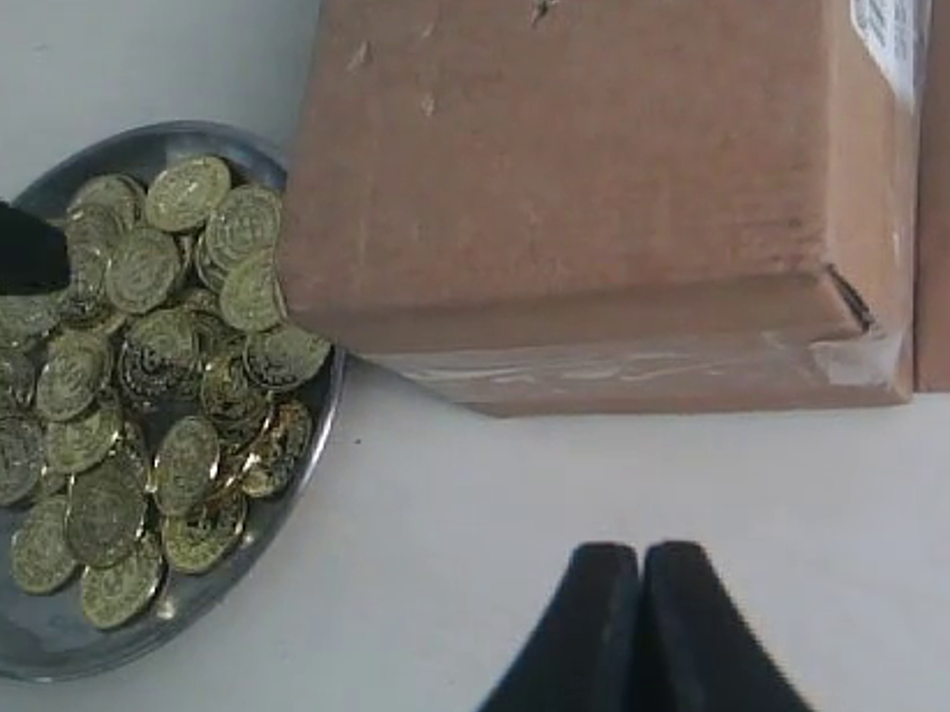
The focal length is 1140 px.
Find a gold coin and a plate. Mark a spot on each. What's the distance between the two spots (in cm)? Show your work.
Gold coin: pixel (183, 195), depth: about 42.9 cm
Plate: pixel (19, 634), depth: about 39.5 cm
Offset in the image plane: about 16.0 cm
Depth offset = 42.9 - 39.5 = 3.4 cm
Distance = sqrt(offset in the image plane^2 + depth offset^2) = sqrt(16.0^2 + 3.4^2) = 16.4 cm
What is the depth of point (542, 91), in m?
0.26
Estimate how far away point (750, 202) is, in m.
0.23
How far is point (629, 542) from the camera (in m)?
0.33
